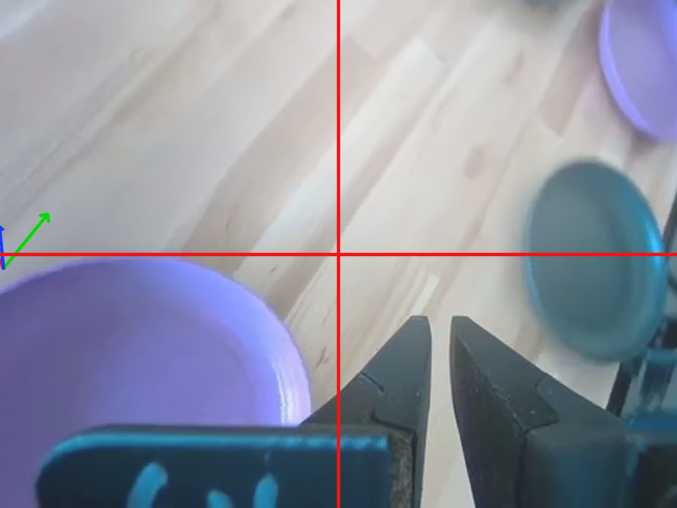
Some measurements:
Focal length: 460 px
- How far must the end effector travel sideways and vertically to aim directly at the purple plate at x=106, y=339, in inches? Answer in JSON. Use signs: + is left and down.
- {"left_in": 7.0, "down_in": 3.0}
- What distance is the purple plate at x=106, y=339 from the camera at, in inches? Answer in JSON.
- {"estimate_in": 10.1}
